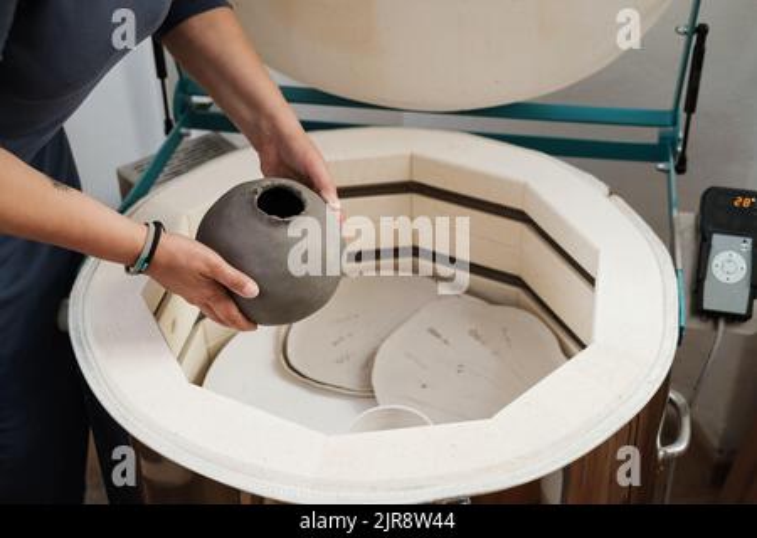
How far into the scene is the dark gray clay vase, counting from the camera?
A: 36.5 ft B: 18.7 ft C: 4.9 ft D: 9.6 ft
C
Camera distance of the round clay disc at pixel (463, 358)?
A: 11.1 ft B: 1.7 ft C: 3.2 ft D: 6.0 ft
D
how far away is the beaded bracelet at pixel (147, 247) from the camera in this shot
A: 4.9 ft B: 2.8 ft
A
